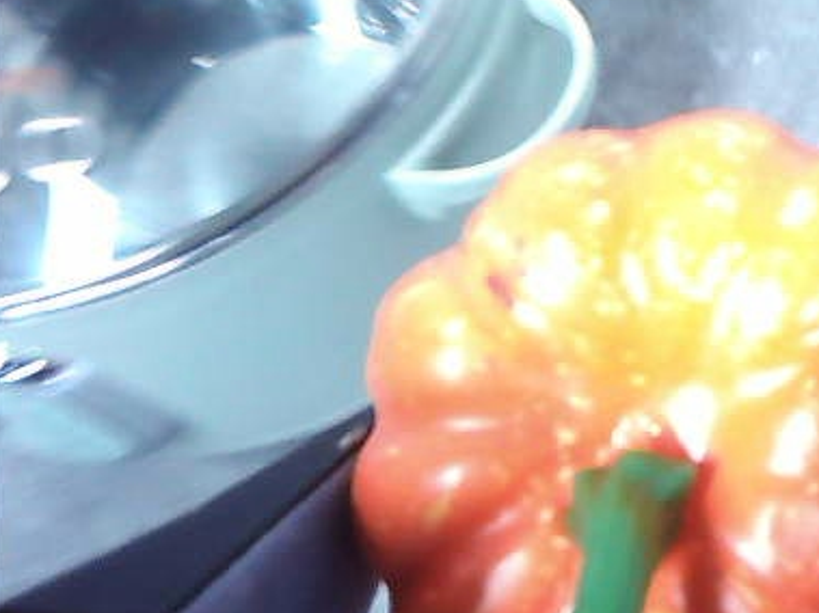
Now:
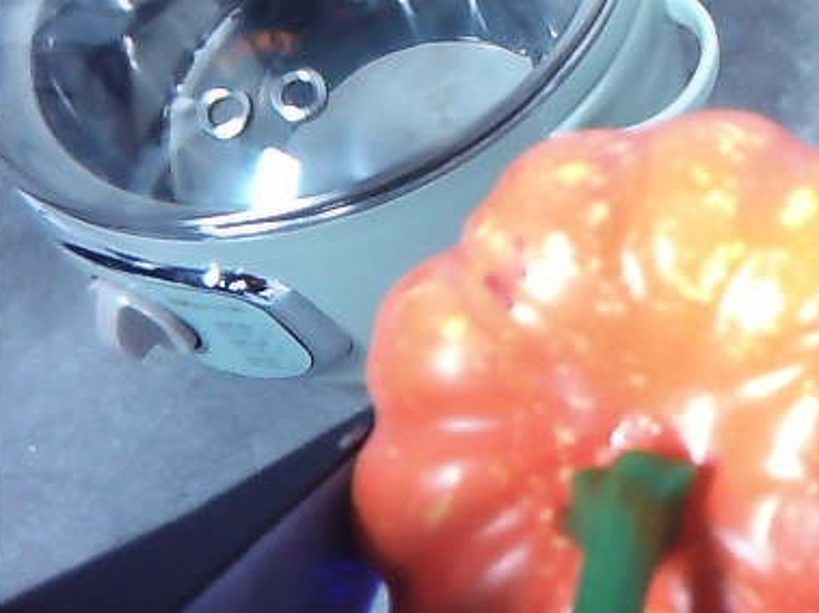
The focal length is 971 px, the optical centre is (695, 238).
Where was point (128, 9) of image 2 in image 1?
out of view
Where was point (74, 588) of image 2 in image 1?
on the gripper
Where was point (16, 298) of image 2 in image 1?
out of view
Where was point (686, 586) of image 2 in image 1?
moved
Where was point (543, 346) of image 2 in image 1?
moved
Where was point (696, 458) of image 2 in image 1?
moved
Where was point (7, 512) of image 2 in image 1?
out of view
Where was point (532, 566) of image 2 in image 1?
moved
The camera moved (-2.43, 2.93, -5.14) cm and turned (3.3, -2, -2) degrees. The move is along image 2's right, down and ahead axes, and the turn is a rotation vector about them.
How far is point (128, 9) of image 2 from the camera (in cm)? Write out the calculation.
Same point in image 1: out of view, so can't triangulate
Depth ≈ 39.7 cm
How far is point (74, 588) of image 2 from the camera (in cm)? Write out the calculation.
Same point in image 1: it moves with the camera, so can't triangulate
Depth ≈ 6.7 cm
